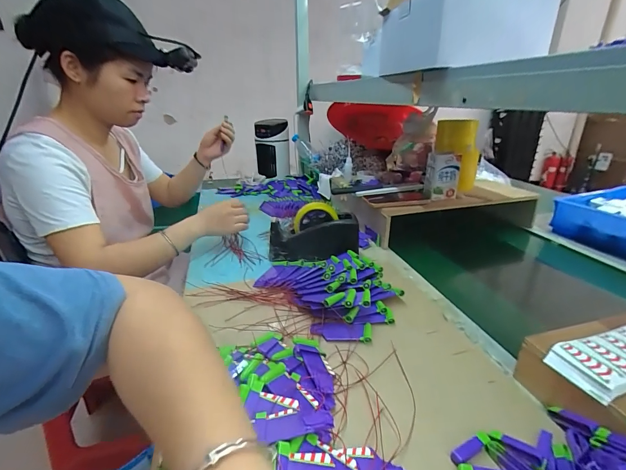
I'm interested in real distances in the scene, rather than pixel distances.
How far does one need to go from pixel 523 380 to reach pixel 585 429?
0.07 metres

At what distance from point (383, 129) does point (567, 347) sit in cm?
104.0

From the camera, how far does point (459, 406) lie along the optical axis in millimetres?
350

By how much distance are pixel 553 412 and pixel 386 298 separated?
0.24m

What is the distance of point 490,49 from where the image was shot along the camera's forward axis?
64.5 cm

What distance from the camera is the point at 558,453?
0.29 m

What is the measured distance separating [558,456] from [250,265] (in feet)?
1.73

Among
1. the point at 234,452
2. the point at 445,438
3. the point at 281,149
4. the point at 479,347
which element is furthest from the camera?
the point at 281,149

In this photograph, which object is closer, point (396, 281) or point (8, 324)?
point (8, 324)

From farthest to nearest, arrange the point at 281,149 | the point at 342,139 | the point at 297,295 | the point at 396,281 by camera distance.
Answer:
1. the point at 281,149
2. the point at 342,139
3. the point at 396,281
4. the point at 297,295

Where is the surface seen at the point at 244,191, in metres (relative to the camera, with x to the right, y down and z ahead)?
(-0.236, -0.149, 1.095)

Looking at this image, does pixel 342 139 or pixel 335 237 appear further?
pixel 342 139

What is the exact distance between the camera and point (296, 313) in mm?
510

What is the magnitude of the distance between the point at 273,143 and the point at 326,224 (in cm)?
62.0

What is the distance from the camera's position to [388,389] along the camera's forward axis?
0.38 m

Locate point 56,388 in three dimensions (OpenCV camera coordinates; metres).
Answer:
(-0.170, 0.101, 0.212)

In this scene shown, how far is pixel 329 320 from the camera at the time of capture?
482 mm

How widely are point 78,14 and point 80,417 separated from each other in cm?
124.2

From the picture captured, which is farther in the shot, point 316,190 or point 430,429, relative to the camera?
point 316,190

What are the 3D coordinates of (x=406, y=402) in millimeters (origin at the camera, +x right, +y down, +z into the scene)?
(104, 187, 358)

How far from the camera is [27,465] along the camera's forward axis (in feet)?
2.57

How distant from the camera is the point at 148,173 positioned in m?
0.87

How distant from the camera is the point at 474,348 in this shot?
1.445 feet
